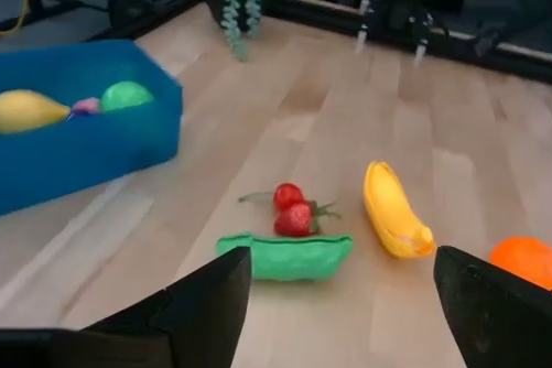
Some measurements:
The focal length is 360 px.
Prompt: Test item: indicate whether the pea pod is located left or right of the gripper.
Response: I'd say left.

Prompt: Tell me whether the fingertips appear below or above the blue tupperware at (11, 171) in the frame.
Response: In the frame, the fingertips are below the blue tupperware at (11, 171).

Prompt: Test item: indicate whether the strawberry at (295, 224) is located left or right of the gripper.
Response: I'd say left.

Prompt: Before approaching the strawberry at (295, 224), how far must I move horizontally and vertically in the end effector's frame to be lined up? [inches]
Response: Move the gripper 1 inch to the left and 2 inches down.

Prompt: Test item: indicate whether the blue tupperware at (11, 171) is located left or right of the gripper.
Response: I'd say left.

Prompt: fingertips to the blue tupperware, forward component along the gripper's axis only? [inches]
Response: 5 inches or so.

